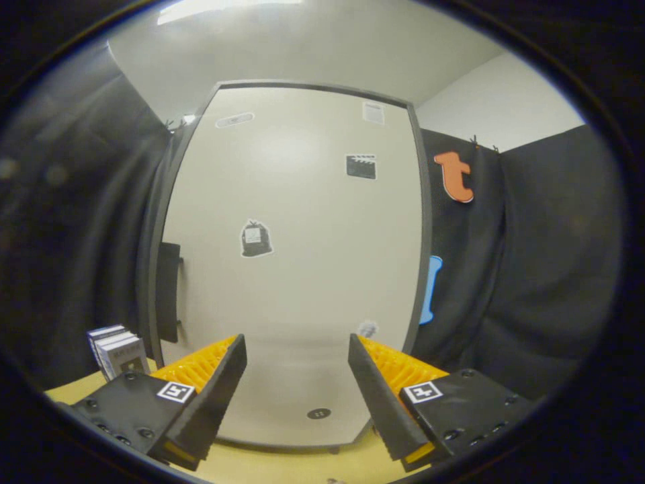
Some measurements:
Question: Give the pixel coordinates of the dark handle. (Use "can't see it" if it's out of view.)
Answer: (168,290)

